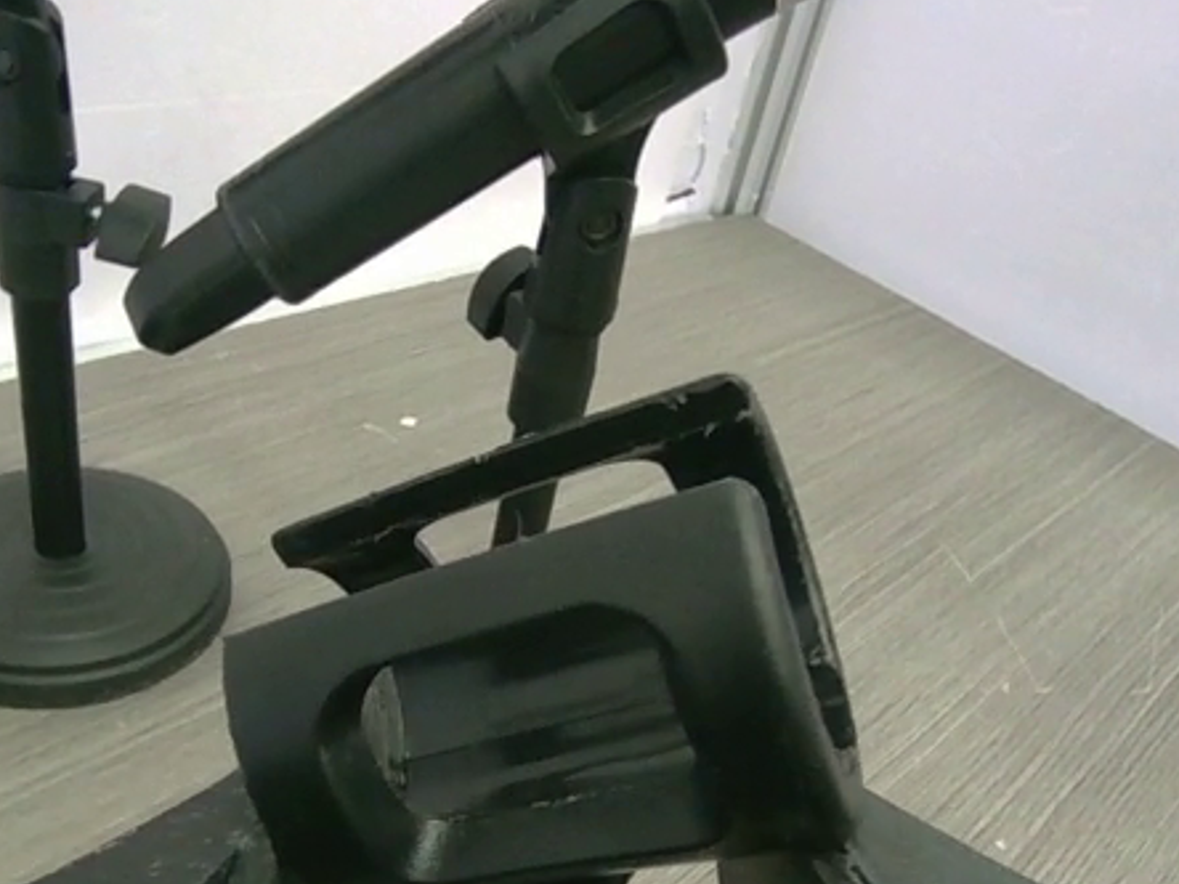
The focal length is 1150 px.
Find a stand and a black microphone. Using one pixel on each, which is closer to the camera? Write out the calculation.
Stand: pixel (54, 580), depth ≈ 37.7 cm
Black microphone: pixel (585, 49), depth ≈ 24.3 cm
Compare the depths: 24.3 < 37.7
Closer: black microphone
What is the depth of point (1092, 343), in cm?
70.7
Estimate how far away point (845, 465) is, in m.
0.572
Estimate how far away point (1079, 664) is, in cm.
48.3
